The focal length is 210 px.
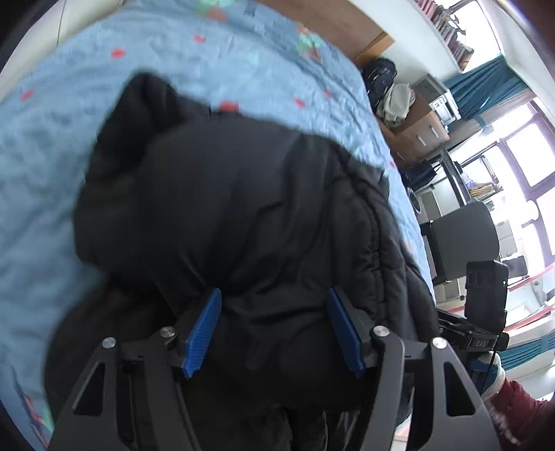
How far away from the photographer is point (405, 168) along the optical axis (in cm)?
173.6

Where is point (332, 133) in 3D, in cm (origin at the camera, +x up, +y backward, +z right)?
(30.9, -59.2, 18.0)

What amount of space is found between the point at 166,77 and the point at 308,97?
18.38 inches

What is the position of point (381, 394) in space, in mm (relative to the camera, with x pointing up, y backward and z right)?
(-47, -44, 32)

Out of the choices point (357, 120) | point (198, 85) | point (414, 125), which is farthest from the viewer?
point (414, 125)

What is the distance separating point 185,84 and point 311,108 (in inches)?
15.69

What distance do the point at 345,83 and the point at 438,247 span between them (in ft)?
3.570

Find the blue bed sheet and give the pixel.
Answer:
[41, 166]

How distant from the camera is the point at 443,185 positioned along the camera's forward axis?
59.34 inches

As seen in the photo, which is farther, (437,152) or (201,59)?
(437,152)

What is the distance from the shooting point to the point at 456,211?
3.183 ft

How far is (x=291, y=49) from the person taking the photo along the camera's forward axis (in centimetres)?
74.8

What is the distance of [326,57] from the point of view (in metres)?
0.838

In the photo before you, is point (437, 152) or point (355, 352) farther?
point (437, 152)

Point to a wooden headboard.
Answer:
(333, 25)

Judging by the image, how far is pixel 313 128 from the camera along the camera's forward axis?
0.542m

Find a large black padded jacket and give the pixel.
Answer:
(243,215)

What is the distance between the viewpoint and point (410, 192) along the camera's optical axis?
1535mm

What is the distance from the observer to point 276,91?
0.529 meters

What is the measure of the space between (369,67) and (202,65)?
1313 millimetres
